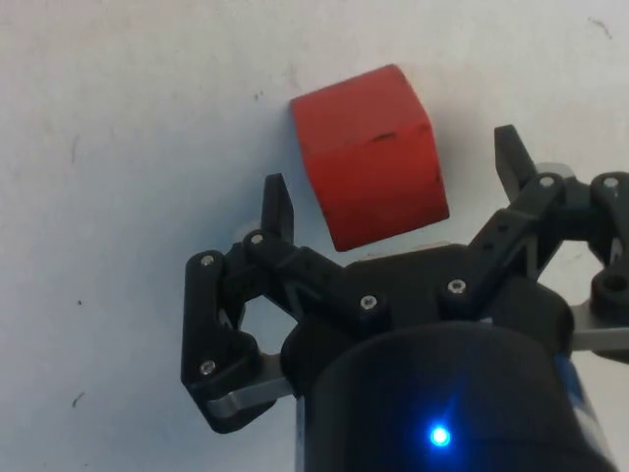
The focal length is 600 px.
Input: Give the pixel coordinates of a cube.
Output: (369, 156)
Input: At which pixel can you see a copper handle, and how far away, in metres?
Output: The camera can't see the copper handle from here.
